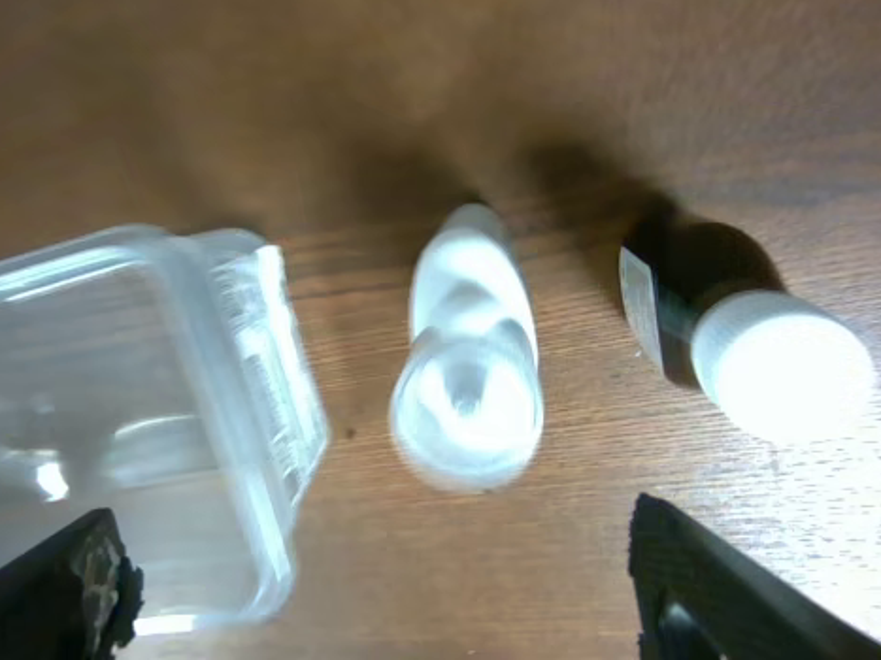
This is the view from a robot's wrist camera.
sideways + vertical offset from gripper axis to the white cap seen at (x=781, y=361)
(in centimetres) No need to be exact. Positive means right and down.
9, -1
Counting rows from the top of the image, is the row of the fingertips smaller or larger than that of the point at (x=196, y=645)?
smaller
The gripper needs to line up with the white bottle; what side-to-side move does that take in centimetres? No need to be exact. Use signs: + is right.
3
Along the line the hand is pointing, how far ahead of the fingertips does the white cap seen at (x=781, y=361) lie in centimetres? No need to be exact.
4
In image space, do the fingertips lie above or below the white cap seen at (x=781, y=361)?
below
